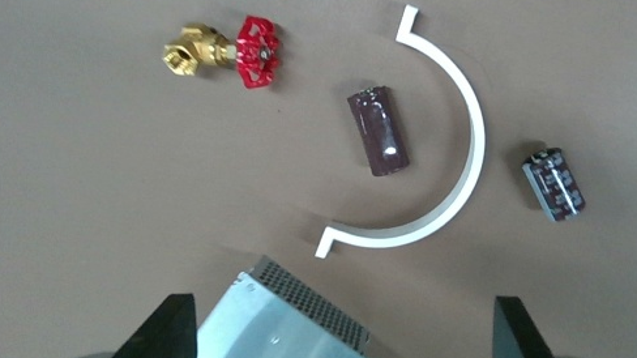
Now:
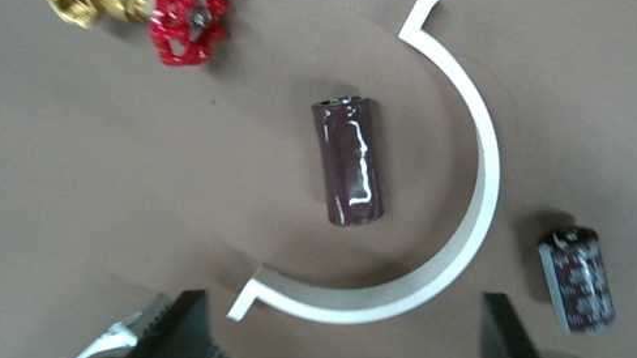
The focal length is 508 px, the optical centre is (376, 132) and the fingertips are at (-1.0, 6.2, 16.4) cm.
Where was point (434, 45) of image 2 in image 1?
[421, 41]
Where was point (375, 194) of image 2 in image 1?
[400, 149]
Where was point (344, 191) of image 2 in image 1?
[379, 152]
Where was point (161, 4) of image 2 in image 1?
[241, 48]
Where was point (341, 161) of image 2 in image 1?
[373, 131]
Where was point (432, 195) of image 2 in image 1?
[441, 145]
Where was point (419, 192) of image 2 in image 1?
[432, 145]
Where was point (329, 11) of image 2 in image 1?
[346, 33]
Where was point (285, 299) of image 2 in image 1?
[353, 237]
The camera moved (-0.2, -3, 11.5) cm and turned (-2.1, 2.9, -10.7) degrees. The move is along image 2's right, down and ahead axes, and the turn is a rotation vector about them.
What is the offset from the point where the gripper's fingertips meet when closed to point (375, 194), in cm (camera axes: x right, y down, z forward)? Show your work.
Same point in image 1: (400, 149)
Lens distortion: small
Corrected for the turn = (400, 149) rotated by (2.1, -2.9, 10.7) degrees = (373, 132)
Shift in y = 132 - 194 = -62 px
Pixels from centre = 132 - 132 = 0 px
Depth = (focal length * move down - pixels from centre * move ahead) / shift = (508 * (-3) - 0 * 11.5) / (-62) = (-1524 - 0) / (-62) = -1524 / (-62) = 24.6 cm
Right of the camera = (x - centre x) * depth / focal length = (375 - 376) * 24.6 / 508 = 0.0 cm
Down from the camera = (y - centre y) * depth / focal length = (194 - 132) * 24.6 / 508 = 3.0 cm
Offset = (right, down, depth) - fingertips = (0.0, 3.0, 24.6) - (-1.0, 6.2, 16.4) = (1.0, -3.2, 8.2) cm
Is that point where the fingertips would close? no
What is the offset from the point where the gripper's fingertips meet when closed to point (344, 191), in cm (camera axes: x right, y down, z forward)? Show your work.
Same point in image 1: (379, 152)
Lens distortion: small
Corrected for the turn = (379, 152) rotated by (2.1, -2.9, 10.7) degrees = (351, 131)
Shift in y = 131 - 191 = -60 px
Pixels from centre = 131 - 132 = -1 px
Depth = (focal length * move down - pixels from centre * move ahead) / shift = (508 * (-3) - (-1) * 11.5) / (-60) = (-1524 - (-11.5)) / (-60) = -1512.5 / (-60) = 25.2 cm
Right of the camera = (x - centre x) * depth / focal length = (344 - 376) * 25.2 / 508 = -1.6 cm
Down from the camera = (y - centre y) * depth / focal length = (191 - 132) * 25.2 / 508 = 2.9 cm
Offset = (right, down, depth) - fingertips = (-1.6, 2.9, 25.2) - (-1.0, 6.2, 16.4) = (-0.6, -3.3, 8.8) cm
Is that point where the fingertips would close? no
